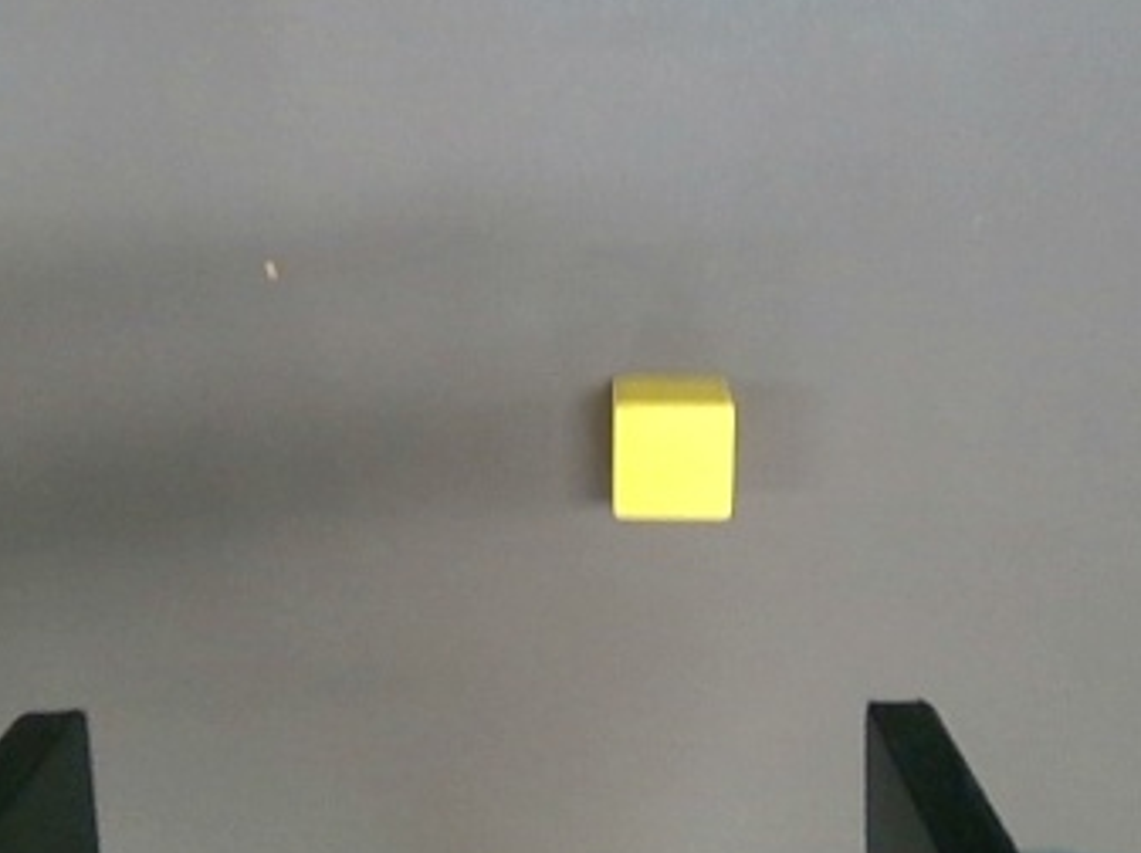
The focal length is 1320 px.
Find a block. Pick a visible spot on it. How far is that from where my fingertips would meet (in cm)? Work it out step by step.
Where the fingertips would meet: pixel (481, 729), depth ≈ 16.4 cm
Block: pixel (672, 448), depth ≈ 53.8 cm
Forward = object depth - fingertip depth = 53.8 - 16.4 = 37.4 cm
Right of the fingertips ≈ 5.4 cm
Down from the fingertips ≈ 2.1 cm
Straight-line distance = √(forward² + right² + down²) = √(37.4² + 5.4² + 2.1²) = 37.8 cm
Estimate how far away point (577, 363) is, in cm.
58.3
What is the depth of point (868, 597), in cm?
59.8
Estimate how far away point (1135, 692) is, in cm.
60.2
